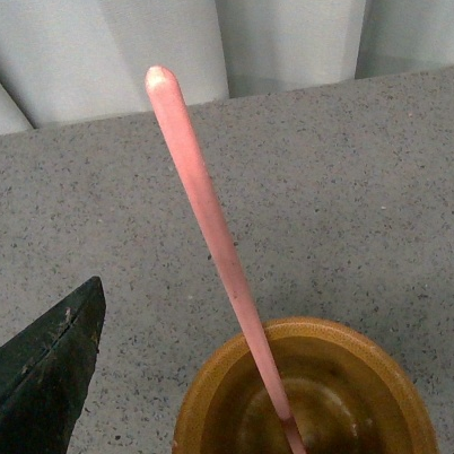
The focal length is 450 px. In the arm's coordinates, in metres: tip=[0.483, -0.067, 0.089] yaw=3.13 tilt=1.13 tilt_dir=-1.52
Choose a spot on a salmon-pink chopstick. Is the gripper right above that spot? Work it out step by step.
Salmon-pink chopstick: at (163, 86)
Where the gripper would land: (288, 364)
Error right in the image: about -0.021 m
Error up in the image: about 0.034 m
Image right, in the arm's axes = (cos(yaw), sin(yaw)) = (cos(3.13), sin(3.13)) = (-1.000, 0.012)
Image up, in the arm's axes = (-sin(yaw), cos(yaw)) = (-0.012, -1.000)
Move = error right * image right + error up * image up = -0.021 * (-1.000, 0.012) + 0.034 * (-0.012, -1.000) = (0.021, -0.034) m
Target = tip + move = (0.483, -0.067) + (0.021, -0.034) = (0.504, -0.101) m
Length of the move = sqrt(0.021^2 + (-0.034)^2) = 0.040 m
Lined up (within 0.02 m)? 0.040 >= 0.02, so no
